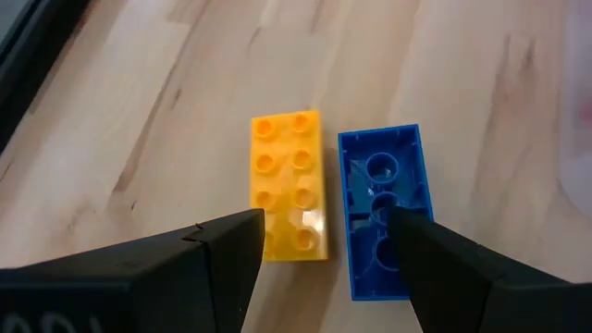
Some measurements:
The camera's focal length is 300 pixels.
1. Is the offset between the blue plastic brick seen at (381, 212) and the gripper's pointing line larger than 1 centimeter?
Yes
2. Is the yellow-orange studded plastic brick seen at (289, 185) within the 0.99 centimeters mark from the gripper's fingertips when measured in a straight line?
No
